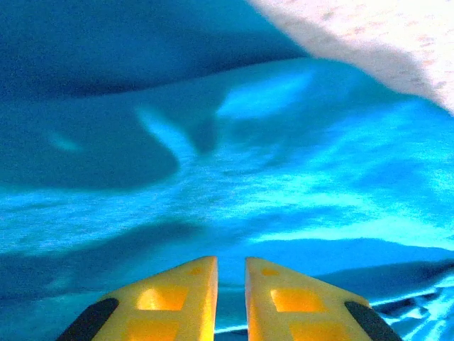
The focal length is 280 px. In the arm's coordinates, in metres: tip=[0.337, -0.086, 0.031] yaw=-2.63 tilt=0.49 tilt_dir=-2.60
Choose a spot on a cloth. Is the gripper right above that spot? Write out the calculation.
Cloth: at (247, 177)
Where the gripper would land: (212, 245)
Gap right in the picture ≈ 0.010 m
Gap up in the picture ≈ 0.030 m
Picture right, in the arm's axes = (cos(yaw), sin(yaw)) = (cos(-2.63), sin(-2.63)) = (-0.872, -0.490)
Picture up, in the arm's axes = (-sin(yaw), cos(yaw)) = (0.490, -0.872)
Move = gap right * picture right + gap up * picture up = 0.010 * (-0.872, -0.490) + 0.030 * (0.490, -0.872) = (0.006, -0.031) m
Goal = tip + move = (0.337, -0.086) + (0.006, -0.031) = (0.343, -0.117) m
Length of the move = sqrt(0.006^2 + (-0.031)^2) = 0.032 m
Lined up (within 0.02 m)? 0.032 >= 0.02, so no
